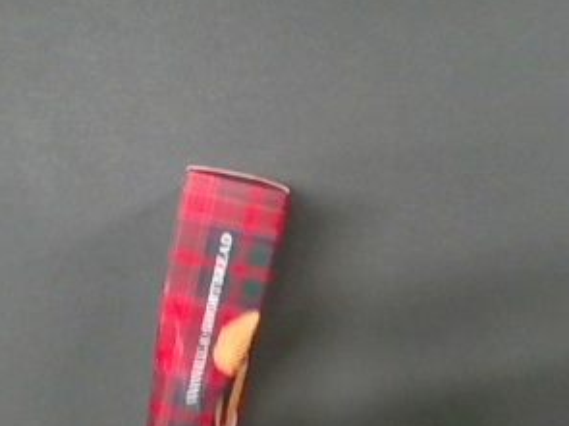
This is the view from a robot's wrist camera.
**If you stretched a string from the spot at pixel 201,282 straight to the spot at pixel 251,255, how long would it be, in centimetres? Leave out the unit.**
2.2

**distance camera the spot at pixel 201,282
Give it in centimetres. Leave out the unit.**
28.8

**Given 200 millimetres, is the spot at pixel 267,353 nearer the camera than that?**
no

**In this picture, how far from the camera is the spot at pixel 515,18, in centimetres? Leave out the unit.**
39.5

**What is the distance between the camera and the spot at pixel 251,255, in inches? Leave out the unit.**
11.5

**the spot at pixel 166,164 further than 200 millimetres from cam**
yes

